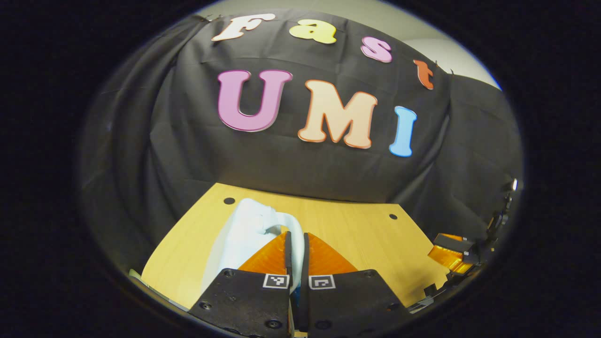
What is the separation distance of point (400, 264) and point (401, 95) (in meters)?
0.688

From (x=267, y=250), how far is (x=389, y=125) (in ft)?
1.910

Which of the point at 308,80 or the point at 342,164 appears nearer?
the point at 308,80

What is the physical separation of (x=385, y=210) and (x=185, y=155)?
0.966 m

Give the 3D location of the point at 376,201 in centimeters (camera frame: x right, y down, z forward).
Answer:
(37.6, 16.4, 65.3)

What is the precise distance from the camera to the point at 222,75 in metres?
0.352

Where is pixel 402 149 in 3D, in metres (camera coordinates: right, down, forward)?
(0.425, -0.109, 0.514)

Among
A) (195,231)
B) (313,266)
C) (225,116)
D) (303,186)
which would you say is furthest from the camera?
(303,186)

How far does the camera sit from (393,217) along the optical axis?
58.0 cm

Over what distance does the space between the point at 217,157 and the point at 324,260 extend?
0.566m

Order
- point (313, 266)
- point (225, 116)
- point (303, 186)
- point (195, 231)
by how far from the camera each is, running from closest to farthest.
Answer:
1. point (313, 266)
2. point (195, 231)
3. point (225, 116)
4. point (303, 186)

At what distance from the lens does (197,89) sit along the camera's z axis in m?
0.368

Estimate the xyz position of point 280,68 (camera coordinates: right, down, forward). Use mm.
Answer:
(-60, -368, 360)

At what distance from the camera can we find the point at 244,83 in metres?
0.378

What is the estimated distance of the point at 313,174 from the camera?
56.0cm

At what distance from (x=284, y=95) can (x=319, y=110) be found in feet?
0.411

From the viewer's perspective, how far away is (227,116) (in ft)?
1.417

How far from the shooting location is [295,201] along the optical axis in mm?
594

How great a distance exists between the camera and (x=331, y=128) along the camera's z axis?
470mm

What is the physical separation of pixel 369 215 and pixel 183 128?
34.81 inches

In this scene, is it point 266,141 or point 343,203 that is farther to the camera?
point 343,203

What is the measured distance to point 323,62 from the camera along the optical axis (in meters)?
0.353

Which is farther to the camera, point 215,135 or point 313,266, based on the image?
point 215,135
